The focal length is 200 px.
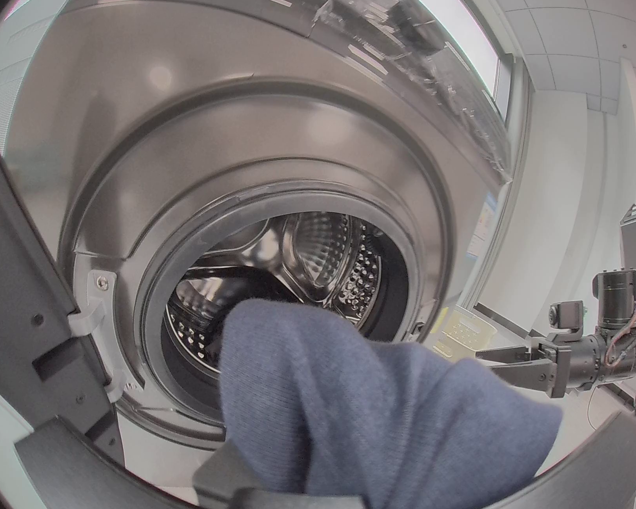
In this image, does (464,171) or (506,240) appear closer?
(464,171)

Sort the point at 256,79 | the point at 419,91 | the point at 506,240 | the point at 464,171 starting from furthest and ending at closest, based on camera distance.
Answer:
the point at 506,240
the point at 464,171
the point at 419,91
the point at 256,79

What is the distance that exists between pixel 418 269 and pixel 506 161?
244 mm

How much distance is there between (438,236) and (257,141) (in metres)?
0.22

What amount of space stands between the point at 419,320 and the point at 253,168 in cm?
30.2

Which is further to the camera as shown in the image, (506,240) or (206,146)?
(506,240)

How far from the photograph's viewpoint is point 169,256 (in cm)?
11.9

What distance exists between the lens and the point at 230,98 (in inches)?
3.93

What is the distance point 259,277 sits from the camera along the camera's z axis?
0.45 metres

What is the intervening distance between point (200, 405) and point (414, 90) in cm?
37.4

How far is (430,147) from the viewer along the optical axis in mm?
166

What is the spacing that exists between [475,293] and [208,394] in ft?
7.59

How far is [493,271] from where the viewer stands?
1779 millimetres

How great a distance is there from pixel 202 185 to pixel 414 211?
19.2cm

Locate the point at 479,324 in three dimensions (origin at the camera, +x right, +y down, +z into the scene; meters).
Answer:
(0.705, 0.310, 0.707)

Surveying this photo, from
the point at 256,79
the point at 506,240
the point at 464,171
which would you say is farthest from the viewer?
the point at 506,240

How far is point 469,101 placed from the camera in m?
0.16

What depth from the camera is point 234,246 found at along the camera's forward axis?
0.41 m

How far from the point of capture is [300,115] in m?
0.12

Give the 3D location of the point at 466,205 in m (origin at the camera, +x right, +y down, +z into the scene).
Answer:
(0.195, -0.066, 0.224)

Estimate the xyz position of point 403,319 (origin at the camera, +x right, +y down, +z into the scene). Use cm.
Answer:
(11.7, 9.0, 25.9)

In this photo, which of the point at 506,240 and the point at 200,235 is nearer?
the point at 200,235

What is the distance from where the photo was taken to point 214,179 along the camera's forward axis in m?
0.12
